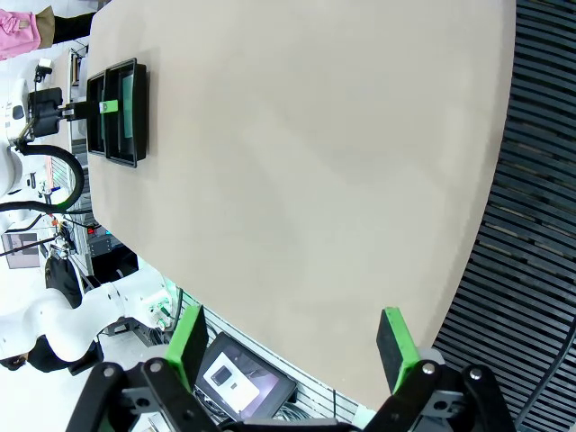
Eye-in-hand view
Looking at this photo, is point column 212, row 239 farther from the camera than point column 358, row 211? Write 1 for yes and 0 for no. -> 1
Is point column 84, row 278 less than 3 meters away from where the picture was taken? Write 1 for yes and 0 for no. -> 1
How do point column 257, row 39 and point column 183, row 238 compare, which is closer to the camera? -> point column 257, row 39
